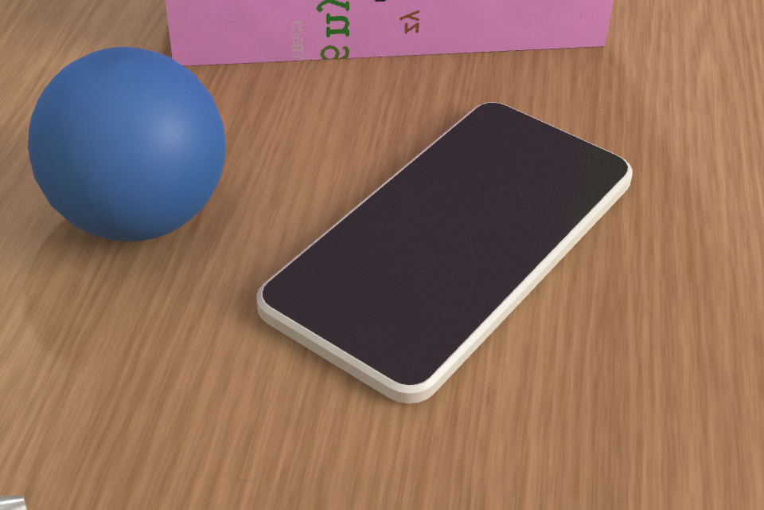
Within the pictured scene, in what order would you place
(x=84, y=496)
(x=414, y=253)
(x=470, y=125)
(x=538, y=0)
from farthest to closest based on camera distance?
(x=538, y=0) → (x=470, y=125) → (x=414, y=253) → (x=84, y=496)

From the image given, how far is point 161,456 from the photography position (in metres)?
0.34

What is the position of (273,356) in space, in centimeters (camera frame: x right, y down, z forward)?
(-3.5, 3.3, 37.2)

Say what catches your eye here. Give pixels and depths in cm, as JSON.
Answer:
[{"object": "ball", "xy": [126, 144], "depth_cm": 36.4}]

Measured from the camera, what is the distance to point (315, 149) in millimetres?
450

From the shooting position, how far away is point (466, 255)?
397 mm

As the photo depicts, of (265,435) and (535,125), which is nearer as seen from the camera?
(265,435)

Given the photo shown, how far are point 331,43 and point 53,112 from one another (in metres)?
0.15

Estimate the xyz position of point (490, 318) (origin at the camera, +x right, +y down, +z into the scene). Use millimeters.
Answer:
(36, 21, 376)

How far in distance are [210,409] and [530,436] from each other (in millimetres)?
99

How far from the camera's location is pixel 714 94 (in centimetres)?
48.3

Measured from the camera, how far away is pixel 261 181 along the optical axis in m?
0.44

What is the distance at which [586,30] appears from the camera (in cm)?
49.9

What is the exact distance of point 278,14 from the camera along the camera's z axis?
0.48 m

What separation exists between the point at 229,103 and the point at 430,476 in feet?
0.65

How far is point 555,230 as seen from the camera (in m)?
0.41

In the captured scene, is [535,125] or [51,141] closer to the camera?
[51,141]

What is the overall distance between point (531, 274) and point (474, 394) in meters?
0.05
